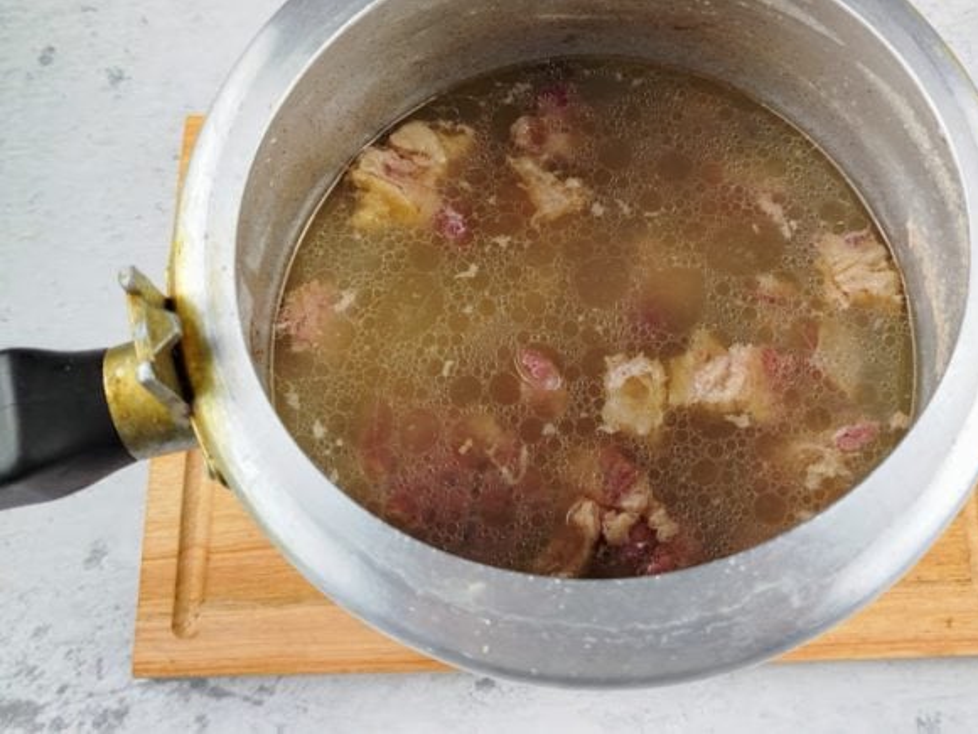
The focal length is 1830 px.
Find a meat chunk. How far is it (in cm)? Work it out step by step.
Location: (617, 525)
Opposite edges: (574, 503), (697, 561)
Span in pixels = sqrt((697 - 574)^2 + (561 - 503)^2) = 136 px
Real span: about 4.2 cm
Distance = focal length * real span / span in pixels = 1830 * 4.2 / 136 = 56.5 cm
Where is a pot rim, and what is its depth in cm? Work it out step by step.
Location: (584, 606)
Opposite edges: (220, 100), (928, 545)
Span in pixels = sqrt((928 - 220)^2 + (545 - 100)^2) = 836 px
Real span: about 23.0 cm
Distance = focal length * real span / span in pixels = 1830 * 23.0 / 836 = 50.3 cm
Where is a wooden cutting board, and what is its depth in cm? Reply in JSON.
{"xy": [302, 630], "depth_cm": 63.5}
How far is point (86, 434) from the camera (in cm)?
49.9
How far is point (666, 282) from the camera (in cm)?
59.8
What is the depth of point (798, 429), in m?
0.578
